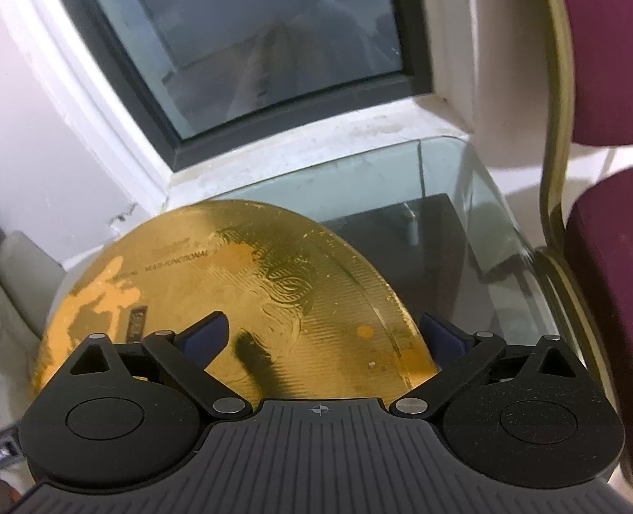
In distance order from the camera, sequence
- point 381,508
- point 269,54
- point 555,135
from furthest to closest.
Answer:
1. point 269,54
2. point 555,135
3. point 381,508

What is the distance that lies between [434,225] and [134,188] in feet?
1.44

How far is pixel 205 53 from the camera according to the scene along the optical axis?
1.181ft

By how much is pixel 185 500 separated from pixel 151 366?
55 mm

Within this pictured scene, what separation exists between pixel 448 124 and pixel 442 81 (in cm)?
7.7

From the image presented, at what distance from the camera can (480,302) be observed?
29.7 centimetres

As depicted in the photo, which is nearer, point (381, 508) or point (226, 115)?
point (381, 508)

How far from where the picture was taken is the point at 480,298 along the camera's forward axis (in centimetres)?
30.0

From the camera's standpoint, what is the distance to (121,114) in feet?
1.23

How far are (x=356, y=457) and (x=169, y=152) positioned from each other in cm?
53.2

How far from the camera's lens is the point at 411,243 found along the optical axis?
1.165 ft

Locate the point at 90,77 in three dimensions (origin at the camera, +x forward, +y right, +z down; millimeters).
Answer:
(305, -336, -262)

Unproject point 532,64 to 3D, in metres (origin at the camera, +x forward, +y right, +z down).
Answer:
(0.265, 0.275, -0.247)

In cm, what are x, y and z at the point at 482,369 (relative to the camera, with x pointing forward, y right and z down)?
(6.9, 4.3, 3.0)

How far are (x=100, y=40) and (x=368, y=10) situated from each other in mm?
401

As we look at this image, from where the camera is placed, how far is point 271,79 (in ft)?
1.37

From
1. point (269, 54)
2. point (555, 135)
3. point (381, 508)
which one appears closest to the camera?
point (381, 508)

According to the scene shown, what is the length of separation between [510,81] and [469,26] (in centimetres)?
9.3

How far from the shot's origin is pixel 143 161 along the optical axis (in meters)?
0.43

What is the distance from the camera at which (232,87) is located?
0.41 metres

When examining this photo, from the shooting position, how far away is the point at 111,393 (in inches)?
2.18

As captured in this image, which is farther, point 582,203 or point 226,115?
point 226,115

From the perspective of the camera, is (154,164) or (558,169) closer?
(558,169)
